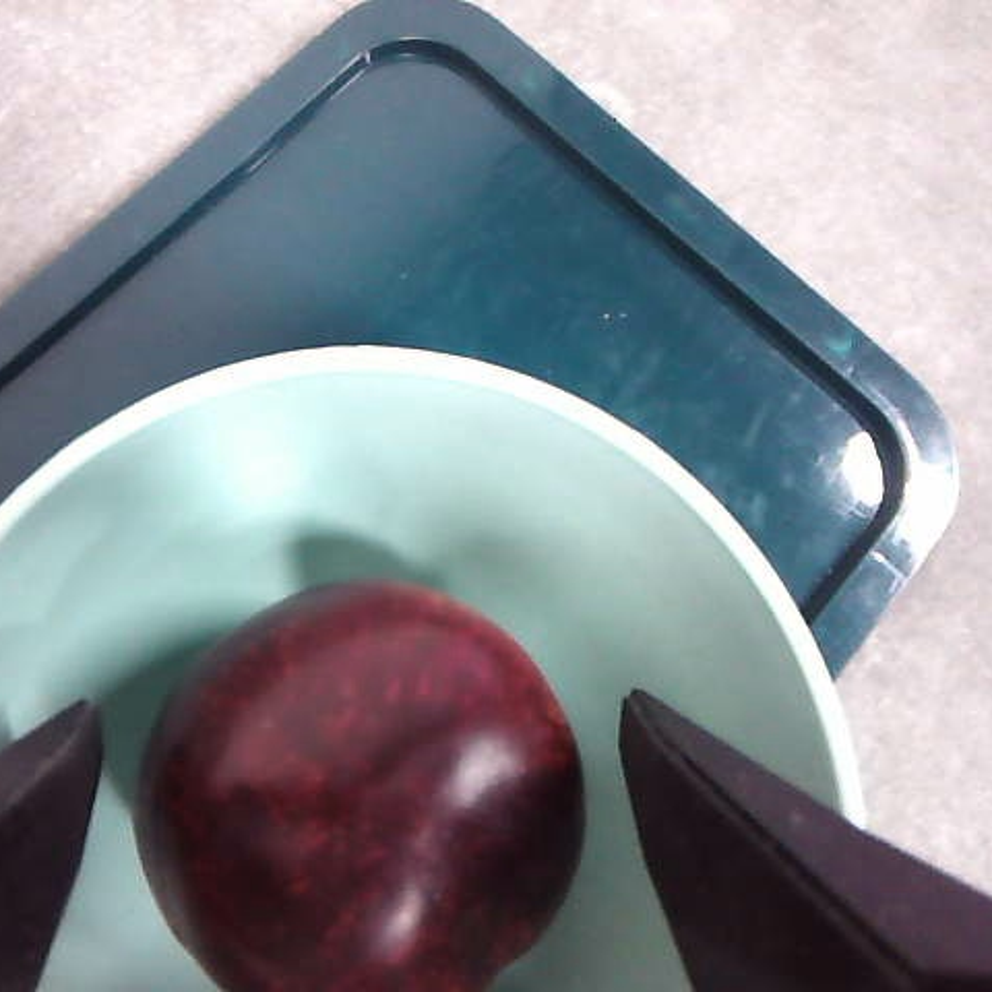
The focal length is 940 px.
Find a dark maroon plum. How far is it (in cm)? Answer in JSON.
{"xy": [360, 804], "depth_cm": 10.6}
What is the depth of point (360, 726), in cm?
11.0
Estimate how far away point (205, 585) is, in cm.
15.9
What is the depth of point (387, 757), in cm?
10.8
